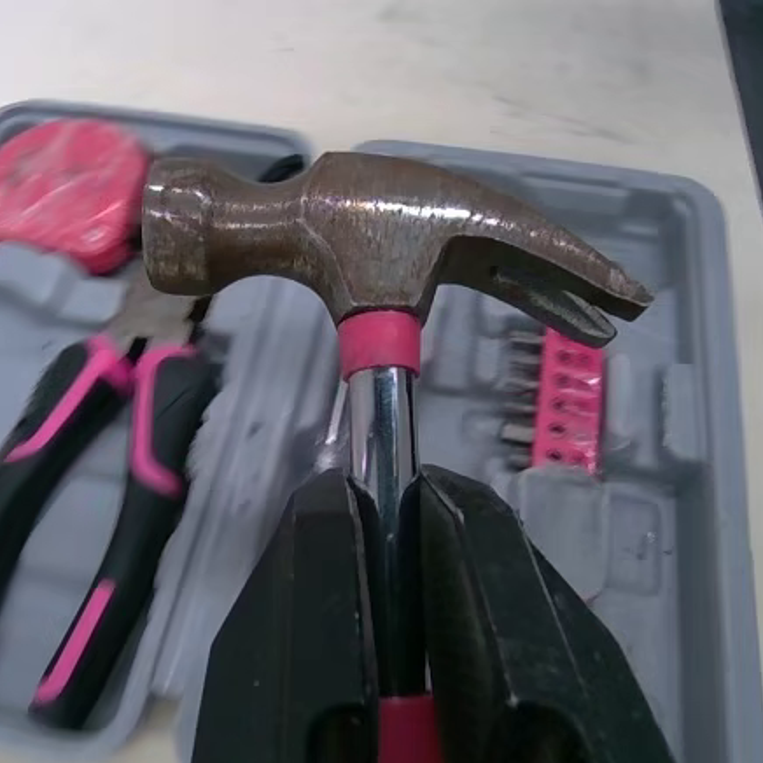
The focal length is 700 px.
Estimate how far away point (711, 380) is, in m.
0.183
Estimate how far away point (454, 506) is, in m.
0.080
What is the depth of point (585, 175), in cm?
21.4
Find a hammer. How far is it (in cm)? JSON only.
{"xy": [370, 228], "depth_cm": 10.3}
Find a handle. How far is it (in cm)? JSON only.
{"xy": [175, 380], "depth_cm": 18.3}
